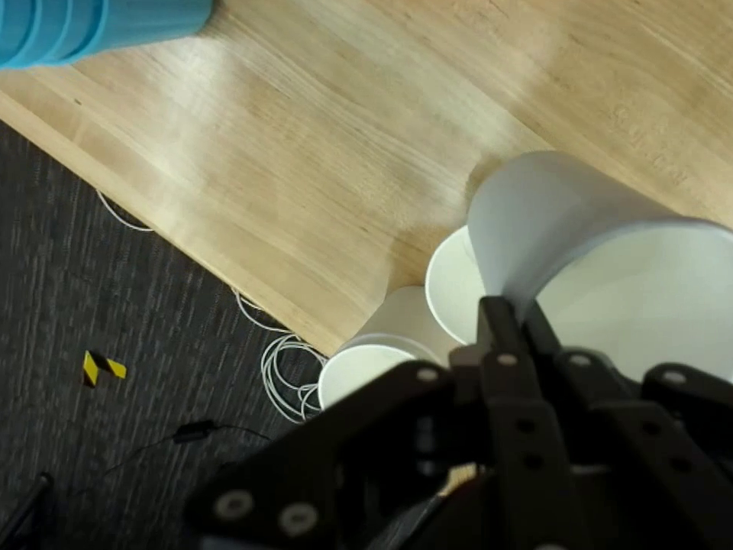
Input: Can you see whether pixel column 492, row 386 or pixel column 657, row 276 is farther from the camera?
Output: Pixel column 657, row 276
Input: Figure out whether pixel column 265, row 56 or pixel column 119, row 341 is nearer the camera.
Output: Pixel column 265, row 56
Input: How much distance separates the camera from pixel column 534, row 273? Use cm. A rough figure will do.
Output: 15 cm
Input: Find the distance between the white paper cup at column 570, row 198 and pixel column 98, row 286. Use cm. A rough figure will do.
Output: 183 cm
Input: How much distance separates the camera from the white paper cup at column 570, row 198? Use cm. A rough figure will do.
Output: 17 cm
Input: Identify the one closer to the camera: pixel column 173, row 186 or pixel column 98, row 286.
Output: Pixel column 173, row 186
